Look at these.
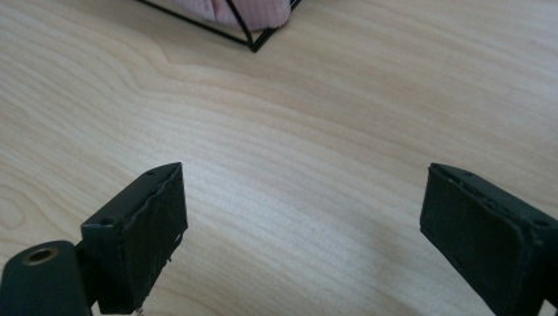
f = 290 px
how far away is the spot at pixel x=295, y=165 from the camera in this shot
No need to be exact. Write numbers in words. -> Fourteen centimetres
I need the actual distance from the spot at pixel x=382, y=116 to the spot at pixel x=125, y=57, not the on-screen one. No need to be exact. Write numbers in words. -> Seventeen centimetres
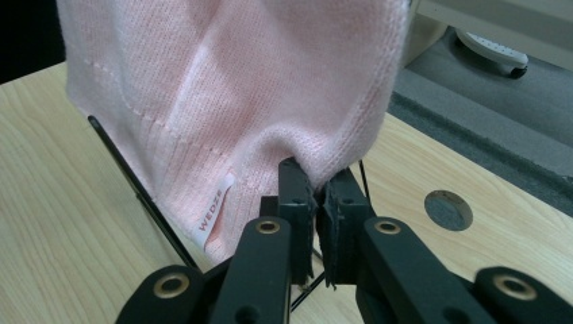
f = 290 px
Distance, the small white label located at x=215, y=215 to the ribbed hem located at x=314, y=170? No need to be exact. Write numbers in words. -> Nine centimetres
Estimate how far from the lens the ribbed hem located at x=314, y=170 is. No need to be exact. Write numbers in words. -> Nine centimetres
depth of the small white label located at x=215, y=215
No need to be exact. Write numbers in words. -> Seventeen centimetres
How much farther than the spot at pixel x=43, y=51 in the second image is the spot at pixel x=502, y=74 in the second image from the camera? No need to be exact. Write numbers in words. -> Twenty-seven centimetres
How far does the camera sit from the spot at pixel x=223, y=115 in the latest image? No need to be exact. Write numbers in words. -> Fifteen centimetres
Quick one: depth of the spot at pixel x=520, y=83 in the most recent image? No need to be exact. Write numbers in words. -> One hundred forty-two centimetres
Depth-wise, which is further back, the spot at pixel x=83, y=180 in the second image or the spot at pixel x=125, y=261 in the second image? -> The spot at pixel x=83, y=180 in the second image
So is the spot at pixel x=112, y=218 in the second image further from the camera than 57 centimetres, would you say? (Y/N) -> N
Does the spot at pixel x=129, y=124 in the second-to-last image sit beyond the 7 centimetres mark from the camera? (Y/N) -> Y
